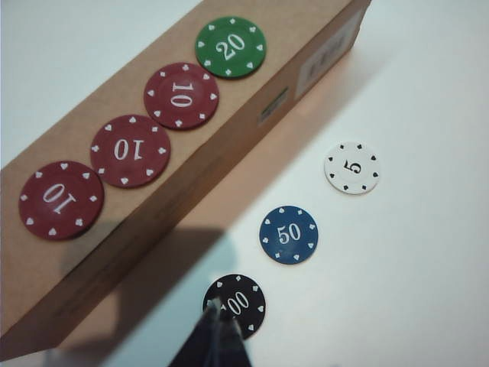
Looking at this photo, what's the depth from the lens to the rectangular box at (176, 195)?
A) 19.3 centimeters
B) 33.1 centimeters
A

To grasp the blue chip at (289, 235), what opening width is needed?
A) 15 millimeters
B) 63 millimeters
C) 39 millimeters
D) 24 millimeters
C

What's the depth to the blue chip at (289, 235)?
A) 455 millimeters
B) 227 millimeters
B

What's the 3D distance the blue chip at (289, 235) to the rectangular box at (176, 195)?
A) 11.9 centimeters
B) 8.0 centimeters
B

